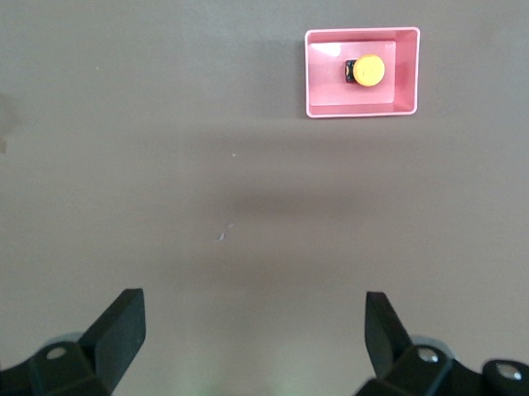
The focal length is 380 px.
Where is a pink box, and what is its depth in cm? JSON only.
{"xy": [325, 90], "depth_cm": 55.0}
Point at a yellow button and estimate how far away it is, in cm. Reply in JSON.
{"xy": [369, 71], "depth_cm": 46.6}
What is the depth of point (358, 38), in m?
0.511
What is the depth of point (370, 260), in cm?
61.6
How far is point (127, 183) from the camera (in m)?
0.576
